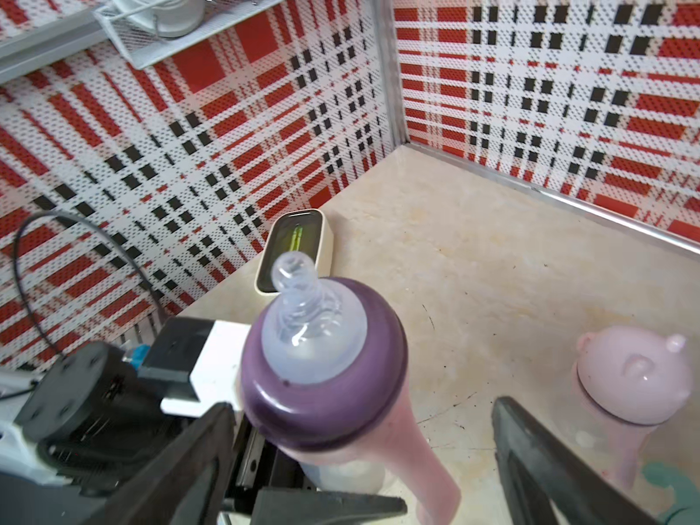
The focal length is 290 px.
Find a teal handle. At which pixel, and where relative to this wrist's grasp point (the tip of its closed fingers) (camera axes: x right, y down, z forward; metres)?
(688, 494), offset (0.254, 0.116, 0.122)

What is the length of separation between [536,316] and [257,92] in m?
0.619

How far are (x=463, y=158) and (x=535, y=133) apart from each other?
0.189 m

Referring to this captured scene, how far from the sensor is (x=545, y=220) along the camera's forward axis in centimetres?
53.8

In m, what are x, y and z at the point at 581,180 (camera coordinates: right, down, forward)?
(0.450, -0.150, 0.554)

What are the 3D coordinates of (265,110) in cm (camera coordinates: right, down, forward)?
(-17.1, -28.8, 60.0)

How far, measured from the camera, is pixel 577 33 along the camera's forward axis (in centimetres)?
42.3

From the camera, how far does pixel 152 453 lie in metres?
0.205

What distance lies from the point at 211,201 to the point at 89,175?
191 mm

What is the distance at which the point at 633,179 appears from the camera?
487 millimetres

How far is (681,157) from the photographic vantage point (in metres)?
0.421

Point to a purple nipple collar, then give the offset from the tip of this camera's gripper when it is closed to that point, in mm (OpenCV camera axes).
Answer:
(322,363), offset (-12, -19, -2)

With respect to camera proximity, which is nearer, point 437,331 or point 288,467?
point 288,467

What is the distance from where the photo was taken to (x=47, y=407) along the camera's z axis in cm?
18.2

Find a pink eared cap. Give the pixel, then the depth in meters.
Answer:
[631,378], 0.218 meters

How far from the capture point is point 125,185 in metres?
0.517

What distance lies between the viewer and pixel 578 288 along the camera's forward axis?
0.448 m

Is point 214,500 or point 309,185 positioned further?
point 309,185

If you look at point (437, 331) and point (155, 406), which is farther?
point (437, 331)

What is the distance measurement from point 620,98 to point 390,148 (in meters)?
0.528
